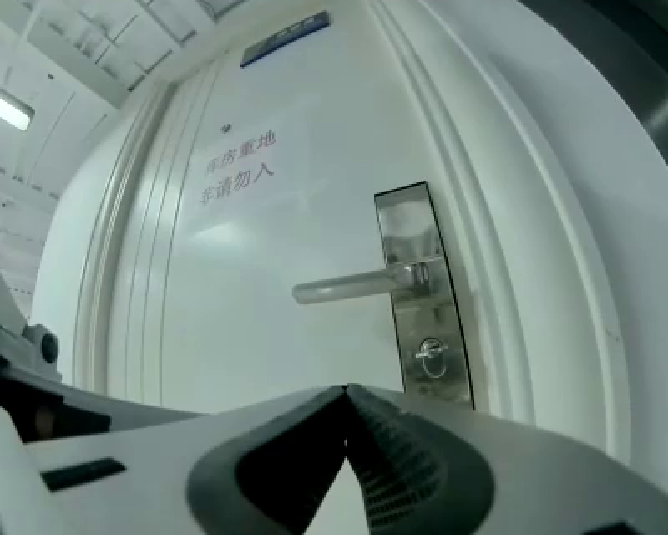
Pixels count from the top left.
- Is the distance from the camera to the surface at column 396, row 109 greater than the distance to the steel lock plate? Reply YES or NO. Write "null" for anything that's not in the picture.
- YES
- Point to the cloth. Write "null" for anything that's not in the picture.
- null
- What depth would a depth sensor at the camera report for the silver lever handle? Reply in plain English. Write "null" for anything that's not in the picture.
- The estimated depth of the silver lever handle from the camera is 0.235 metres.
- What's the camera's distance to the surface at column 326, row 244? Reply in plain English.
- Judging by eye, the surface at column 326, row 244 is 0.327 metres from the camera.
